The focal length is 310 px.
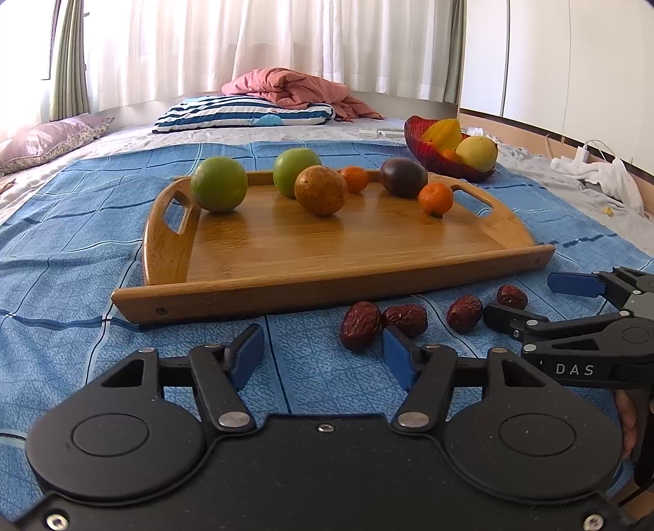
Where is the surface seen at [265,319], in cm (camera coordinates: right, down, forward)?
(-3.7, 3.8, 18.3)

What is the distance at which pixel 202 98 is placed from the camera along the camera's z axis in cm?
115.9

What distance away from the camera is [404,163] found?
375 mm

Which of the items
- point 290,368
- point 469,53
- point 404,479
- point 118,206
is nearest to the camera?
point 404,479

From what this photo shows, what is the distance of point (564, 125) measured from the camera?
0.94 m

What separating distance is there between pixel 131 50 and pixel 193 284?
1794 mm

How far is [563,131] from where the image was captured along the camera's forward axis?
3.132ft

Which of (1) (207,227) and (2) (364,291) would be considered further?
(1) (207,227)

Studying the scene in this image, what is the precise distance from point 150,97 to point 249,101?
75.4 cm

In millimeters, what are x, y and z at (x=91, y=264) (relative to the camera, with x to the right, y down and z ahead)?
(-212, 6, 216)

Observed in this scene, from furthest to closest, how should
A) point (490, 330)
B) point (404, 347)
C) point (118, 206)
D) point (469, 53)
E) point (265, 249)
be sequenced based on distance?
point (469, 53) > point (118, 206) > point (265, 249) > point (490, 330) > point (404, 347)

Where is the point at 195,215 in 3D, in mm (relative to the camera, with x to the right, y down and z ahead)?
(-134, -43, 289)

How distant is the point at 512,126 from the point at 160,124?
162.8cm

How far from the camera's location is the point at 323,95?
1131 mm

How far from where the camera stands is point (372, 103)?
5.505ft

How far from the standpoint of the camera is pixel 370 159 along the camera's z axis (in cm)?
59.5

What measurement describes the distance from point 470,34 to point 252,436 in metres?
2.07

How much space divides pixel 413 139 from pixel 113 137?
1264 mm

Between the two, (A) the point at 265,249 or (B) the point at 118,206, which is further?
(B) the point at 118,206

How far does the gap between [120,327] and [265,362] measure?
99 millimetres

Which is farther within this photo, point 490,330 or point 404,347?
point 490,330

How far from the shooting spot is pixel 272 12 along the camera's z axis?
4.134 ft

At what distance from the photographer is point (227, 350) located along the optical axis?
0.10 meters
